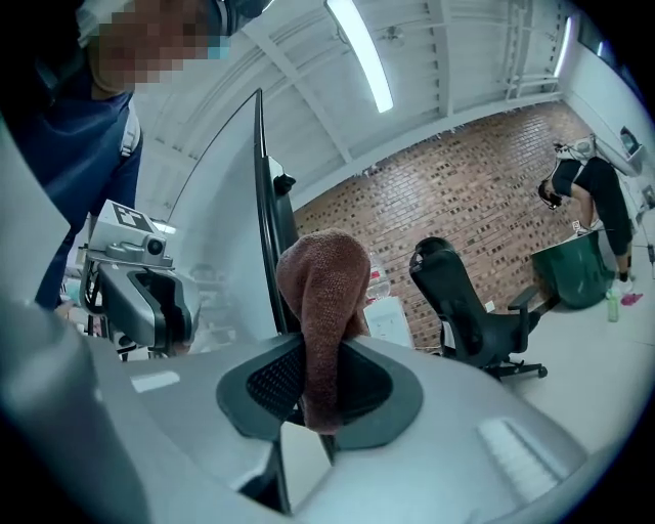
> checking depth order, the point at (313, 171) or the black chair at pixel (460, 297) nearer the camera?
black chair at pixel (460, 297)
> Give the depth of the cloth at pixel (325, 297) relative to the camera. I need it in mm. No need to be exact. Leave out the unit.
97
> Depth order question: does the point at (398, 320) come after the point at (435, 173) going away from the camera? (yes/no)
No.
